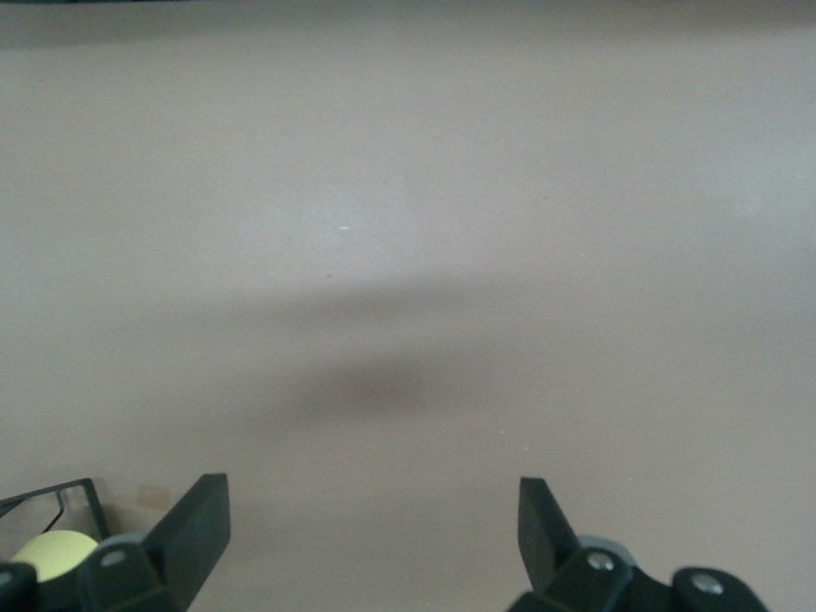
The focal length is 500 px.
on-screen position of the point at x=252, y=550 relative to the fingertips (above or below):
below
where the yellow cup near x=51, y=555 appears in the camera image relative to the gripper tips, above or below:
below
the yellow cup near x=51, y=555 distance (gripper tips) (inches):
16
